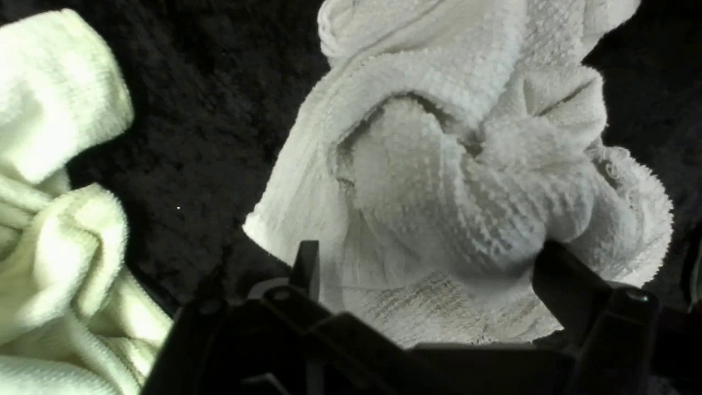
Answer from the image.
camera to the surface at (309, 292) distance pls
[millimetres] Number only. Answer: 126
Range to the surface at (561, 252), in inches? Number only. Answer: 5.6
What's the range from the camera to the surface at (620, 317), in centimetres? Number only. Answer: 9.9
